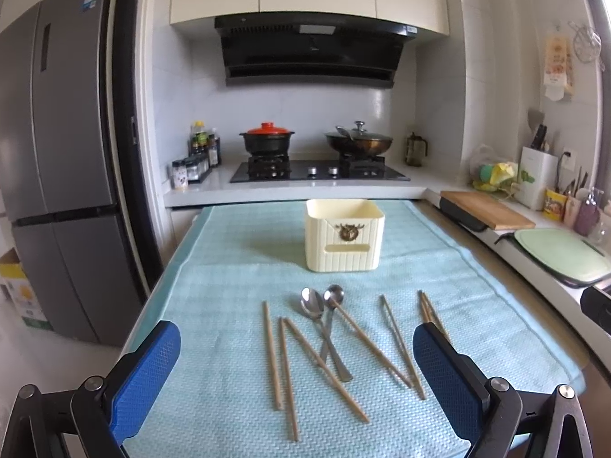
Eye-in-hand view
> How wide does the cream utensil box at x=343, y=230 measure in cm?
16.1 cm
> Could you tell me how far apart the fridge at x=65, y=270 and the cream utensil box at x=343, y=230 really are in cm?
129.5 cm
